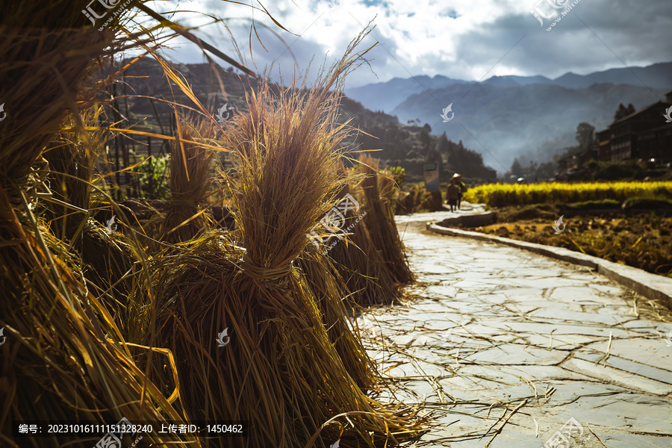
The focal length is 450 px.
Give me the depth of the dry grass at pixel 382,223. Around 9.0 ft
